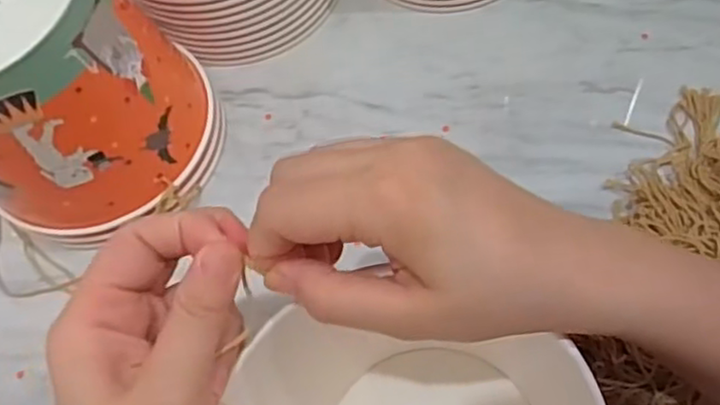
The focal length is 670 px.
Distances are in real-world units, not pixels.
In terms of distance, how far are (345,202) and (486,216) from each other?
0.050 meters

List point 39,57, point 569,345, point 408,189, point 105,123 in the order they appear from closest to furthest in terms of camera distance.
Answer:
1. point 408,189
2. point 569,345
3. point 39,57
4. point 105,123

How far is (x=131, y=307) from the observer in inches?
10.74

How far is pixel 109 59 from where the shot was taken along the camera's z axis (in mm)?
401

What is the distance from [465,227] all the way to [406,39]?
0.309 metres

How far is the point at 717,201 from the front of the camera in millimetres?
393

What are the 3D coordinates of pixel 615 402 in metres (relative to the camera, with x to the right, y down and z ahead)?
(0.141, 0.111, 0.352)

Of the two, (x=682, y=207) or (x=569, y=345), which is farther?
(x=682, y=207)

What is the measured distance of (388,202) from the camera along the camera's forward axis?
0.234m

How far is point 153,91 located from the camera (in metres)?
0.437

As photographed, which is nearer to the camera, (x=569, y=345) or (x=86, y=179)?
(x=569, y=345)

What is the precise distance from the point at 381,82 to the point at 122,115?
178mm

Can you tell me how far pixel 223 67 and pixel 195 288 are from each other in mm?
295

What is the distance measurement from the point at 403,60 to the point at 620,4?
17.3 cm

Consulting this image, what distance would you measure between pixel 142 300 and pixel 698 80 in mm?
396

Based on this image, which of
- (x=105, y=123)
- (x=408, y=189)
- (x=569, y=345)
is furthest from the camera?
(x=105, y=123)

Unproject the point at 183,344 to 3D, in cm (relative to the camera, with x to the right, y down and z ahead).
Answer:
(-6.3, 5.3, 26.1)

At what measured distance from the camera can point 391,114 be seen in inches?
19.32

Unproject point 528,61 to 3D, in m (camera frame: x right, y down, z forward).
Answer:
(0.128, -0.106, 0.489)

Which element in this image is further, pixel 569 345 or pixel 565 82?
pixel 565 82

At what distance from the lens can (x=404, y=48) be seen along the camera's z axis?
1.671 ft

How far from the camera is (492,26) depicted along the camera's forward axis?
1.658ft

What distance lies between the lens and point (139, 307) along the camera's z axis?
27.7 cm
